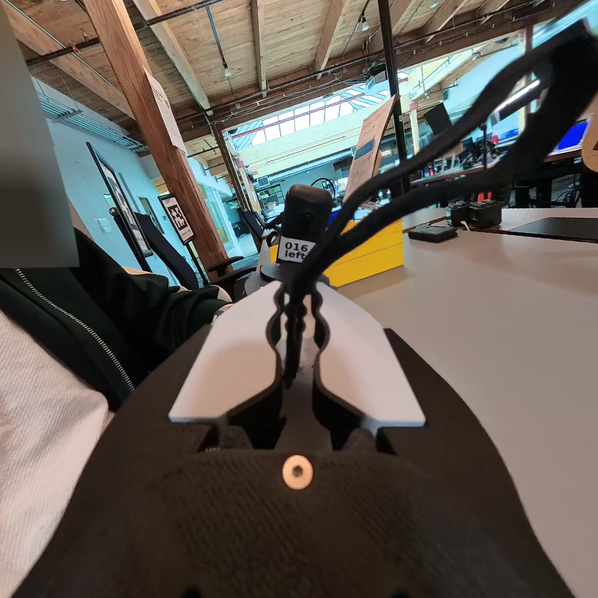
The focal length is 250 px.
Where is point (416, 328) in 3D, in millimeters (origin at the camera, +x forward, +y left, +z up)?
(329, -154, -39)

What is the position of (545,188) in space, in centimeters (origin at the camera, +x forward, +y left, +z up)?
(188.2, -184.9, 82.6)

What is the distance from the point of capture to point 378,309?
1.334 feet

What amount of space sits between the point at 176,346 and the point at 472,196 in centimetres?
80.5

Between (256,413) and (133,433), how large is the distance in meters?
0.03

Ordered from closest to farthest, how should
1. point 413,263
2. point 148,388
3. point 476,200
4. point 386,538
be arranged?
1. point 386,538
2. point 148,388
3. point 413,263
4. point 476,200

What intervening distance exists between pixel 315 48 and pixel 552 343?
643.7 cm

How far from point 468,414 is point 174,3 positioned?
4.76 meters

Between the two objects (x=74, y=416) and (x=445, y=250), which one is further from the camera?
(x=445, y=250)

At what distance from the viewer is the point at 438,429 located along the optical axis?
6.3cm

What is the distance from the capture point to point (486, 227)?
0.61m

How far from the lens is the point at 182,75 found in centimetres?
375.4

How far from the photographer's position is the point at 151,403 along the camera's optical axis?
6.7 centimetres

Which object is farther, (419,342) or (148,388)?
(419,342)

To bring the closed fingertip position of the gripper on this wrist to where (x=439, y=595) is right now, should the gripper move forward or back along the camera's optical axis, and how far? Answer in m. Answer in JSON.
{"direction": "back", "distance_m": 0.108}

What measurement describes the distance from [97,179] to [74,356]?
16.375 feet

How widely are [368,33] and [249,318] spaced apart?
6.83 metres

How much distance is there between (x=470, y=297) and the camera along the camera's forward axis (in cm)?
35.6

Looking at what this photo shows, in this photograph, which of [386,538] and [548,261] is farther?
[548,261]

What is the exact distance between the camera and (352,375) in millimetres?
77

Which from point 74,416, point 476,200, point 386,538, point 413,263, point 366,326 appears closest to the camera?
point 386,538

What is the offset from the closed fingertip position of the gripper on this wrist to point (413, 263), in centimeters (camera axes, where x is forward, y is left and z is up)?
(39.9, -24.9, 7.0)

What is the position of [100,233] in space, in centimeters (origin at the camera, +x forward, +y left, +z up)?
(359.9, 284.4, 94.5)

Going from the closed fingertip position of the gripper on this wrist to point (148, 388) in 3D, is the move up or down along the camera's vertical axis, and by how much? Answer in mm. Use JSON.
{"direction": "down", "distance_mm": 32}

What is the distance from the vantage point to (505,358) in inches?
9.52

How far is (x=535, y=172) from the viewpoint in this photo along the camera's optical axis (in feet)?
5.52

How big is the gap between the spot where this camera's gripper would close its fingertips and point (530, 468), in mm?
186
